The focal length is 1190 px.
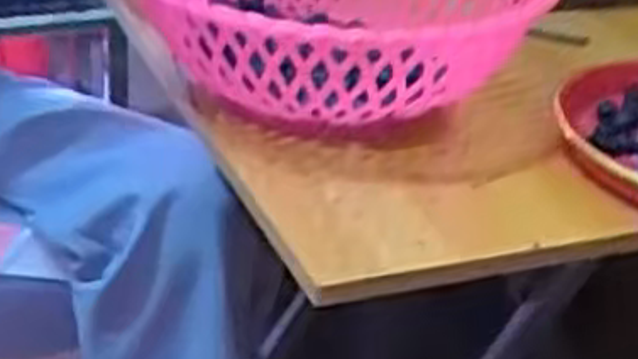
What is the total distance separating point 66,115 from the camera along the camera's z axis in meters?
0.88

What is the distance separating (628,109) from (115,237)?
382 mm

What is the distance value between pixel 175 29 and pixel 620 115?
12.77 inches

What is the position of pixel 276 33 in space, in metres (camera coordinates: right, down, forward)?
(-0.026, -0.088, 0.722)

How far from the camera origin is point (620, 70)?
0.94m

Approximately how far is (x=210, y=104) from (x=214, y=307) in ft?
0.47

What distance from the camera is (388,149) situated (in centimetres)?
81.1

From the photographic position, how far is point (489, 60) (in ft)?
2.61

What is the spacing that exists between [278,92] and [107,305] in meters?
0.19

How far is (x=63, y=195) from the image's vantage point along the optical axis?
829 mm

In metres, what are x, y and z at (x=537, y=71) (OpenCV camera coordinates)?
(0.184, -0.090, 1.017)

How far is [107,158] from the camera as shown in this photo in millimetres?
807

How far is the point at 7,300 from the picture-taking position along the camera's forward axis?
2.782 feet

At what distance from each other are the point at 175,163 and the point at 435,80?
0.18 meters

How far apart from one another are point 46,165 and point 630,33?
567mm

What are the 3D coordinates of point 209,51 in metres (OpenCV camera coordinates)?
(-0.072, -0.084, 0.785)

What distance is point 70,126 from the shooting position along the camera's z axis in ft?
2.81

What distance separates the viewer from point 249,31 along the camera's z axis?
726 millimetres
